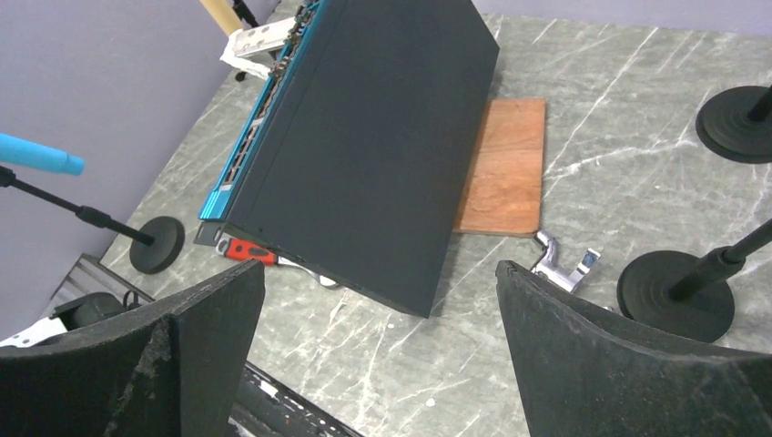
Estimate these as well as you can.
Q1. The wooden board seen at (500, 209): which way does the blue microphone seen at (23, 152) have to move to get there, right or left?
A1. Right

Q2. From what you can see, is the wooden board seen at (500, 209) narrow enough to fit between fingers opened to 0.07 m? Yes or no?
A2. No

